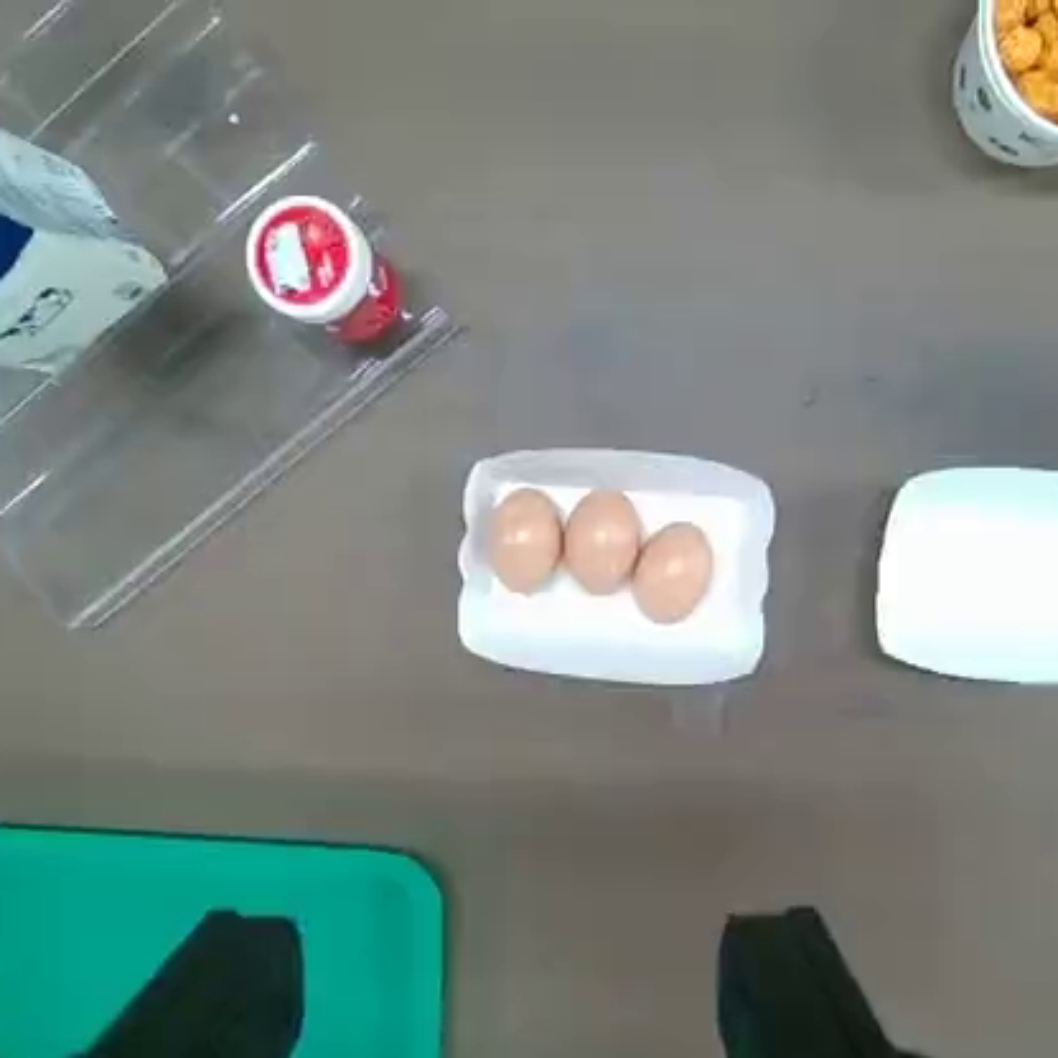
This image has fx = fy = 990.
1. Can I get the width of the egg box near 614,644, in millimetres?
Around 176 millimetres
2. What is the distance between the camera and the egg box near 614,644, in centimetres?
Around 56.2 centimetres
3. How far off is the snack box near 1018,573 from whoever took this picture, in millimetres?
Around 543 millimetres
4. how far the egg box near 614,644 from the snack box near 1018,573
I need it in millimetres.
Around 228 millimetres
